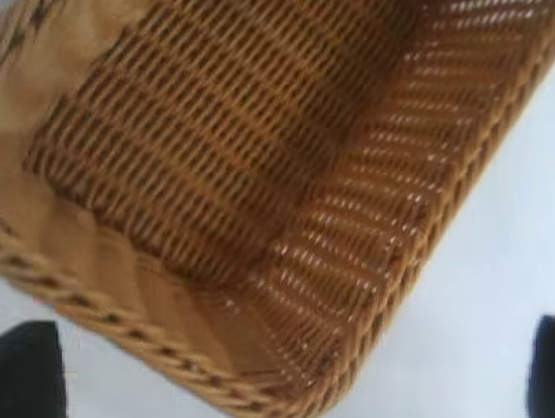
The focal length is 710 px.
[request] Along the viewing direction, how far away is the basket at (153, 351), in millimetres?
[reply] approximately 253 millimetres
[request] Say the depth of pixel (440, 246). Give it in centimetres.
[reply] approximately 42.3 centimetres
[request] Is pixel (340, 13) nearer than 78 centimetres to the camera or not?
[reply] yes
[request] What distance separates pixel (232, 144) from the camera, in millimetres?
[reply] approximately 346 millimetres
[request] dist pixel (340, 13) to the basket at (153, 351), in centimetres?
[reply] approximately 20.1 centimetres
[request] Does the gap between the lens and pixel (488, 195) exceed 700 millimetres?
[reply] no
